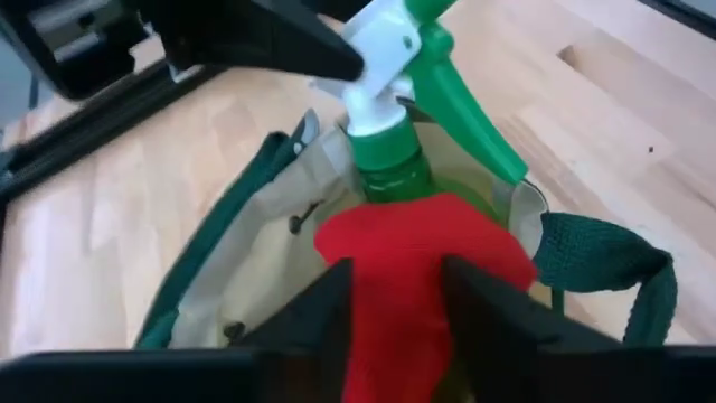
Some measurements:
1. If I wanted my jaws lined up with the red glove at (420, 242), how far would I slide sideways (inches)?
right by 0.3 inches
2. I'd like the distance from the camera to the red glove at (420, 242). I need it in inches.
4.3 inches
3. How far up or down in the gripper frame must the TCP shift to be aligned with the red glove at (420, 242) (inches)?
up by 0.3 inches
